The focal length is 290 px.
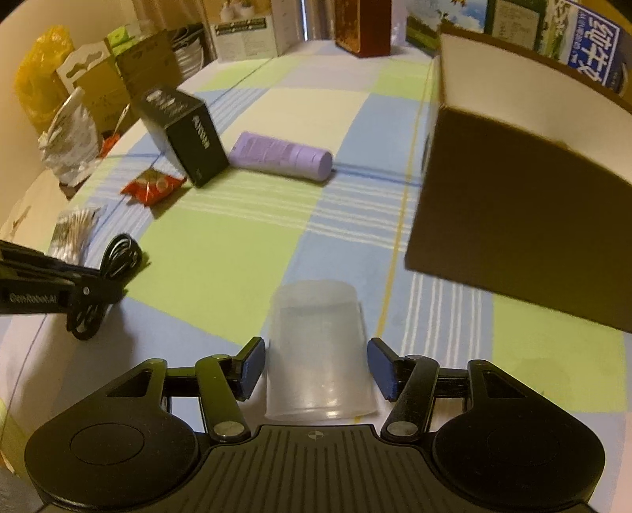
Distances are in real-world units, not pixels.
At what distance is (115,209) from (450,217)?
0.32 metres

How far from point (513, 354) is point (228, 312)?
0.19 meters

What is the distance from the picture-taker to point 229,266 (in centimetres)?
21.0

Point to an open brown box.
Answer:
(525, 221)

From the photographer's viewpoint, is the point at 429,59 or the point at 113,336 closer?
the point at 113,336

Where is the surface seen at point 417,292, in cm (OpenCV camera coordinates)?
(6.7, 1.3, 18.7)

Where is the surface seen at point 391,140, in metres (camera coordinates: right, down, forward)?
(0.078, -0.137, 0.277)

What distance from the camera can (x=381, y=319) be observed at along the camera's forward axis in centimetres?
17.9

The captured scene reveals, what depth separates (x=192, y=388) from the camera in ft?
0.28

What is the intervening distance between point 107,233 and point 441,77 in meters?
0.31

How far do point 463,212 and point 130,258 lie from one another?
23.8 cm

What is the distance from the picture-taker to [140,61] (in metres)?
0.76

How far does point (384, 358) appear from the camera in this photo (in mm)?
108

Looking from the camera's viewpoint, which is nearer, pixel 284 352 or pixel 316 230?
pixel 284 352

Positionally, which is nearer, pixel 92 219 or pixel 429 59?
pixel 92 219

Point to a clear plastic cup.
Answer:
(318, 355)

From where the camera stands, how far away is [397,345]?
0.17m

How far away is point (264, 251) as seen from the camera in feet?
0.70

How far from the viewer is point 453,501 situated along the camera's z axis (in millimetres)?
35
